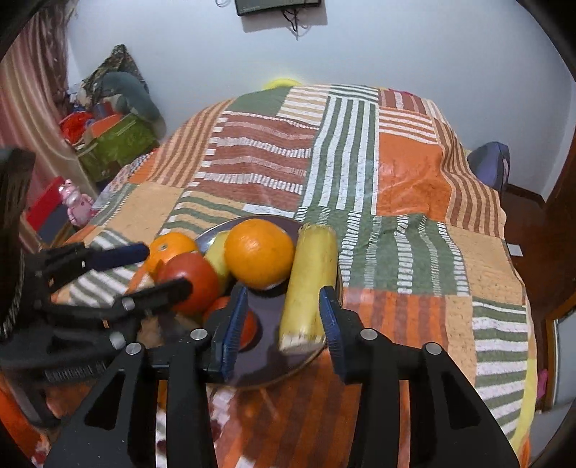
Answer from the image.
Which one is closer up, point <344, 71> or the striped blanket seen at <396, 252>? the striped blanket seen at <396, 252>
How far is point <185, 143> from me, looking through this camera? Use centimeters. 39.8 cm
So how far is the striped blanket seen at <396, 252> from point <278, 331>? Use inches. 5.6 in
